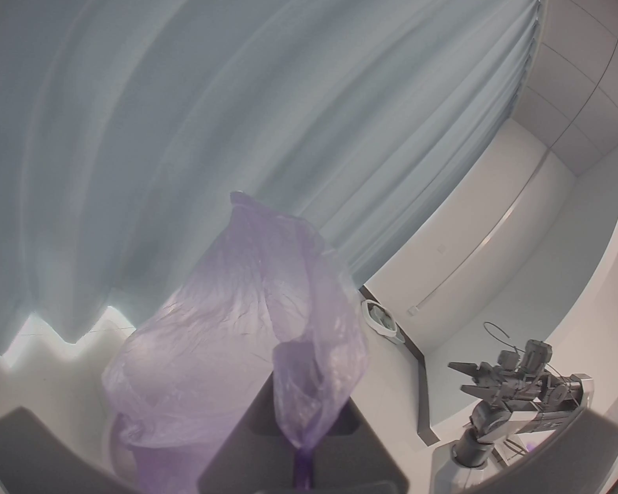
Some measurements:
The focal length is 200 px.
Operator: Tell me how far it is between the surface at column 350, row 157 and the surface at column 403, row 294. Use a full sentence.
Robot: The direct distance between the surface at column 350, row 157 and the surface at column 403, row 294 works out to 1.789 m.
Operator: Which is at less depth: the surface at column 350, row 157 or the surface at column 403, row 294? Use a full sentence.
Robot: Weighing the surface at column 350, row 157 against the surface at column 403, row 294 for camera distance, the nearer is the surface at column 350, row 157.
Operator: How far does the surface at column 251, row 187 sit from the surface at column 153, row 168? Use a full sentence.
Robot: A straight line from the surface at column 153, row 168 to the surface at column 251, row 187 would be 0.204 m long.
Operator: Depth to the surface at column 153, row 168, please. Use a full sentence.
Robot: From the lens, the surface at column 153, row 168 is about 0.258 m away.
